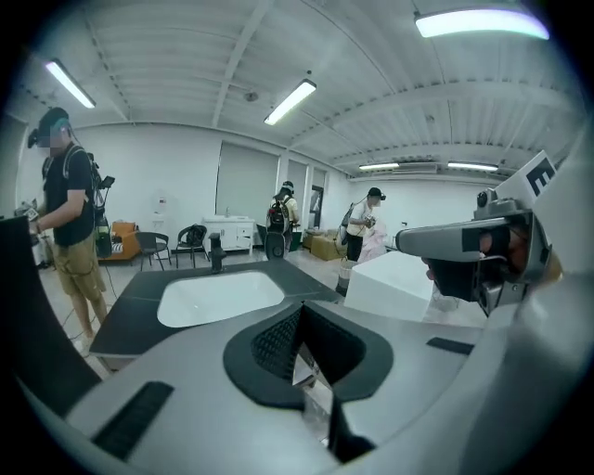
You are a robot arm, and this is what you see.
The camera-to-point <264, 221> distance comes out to 3.71 m.
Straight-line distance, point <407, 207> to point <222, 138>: 5.50 m.
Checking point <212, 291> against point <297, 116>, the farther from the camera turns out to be point <297, 116>.
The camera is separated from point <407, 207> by 3.83 m.
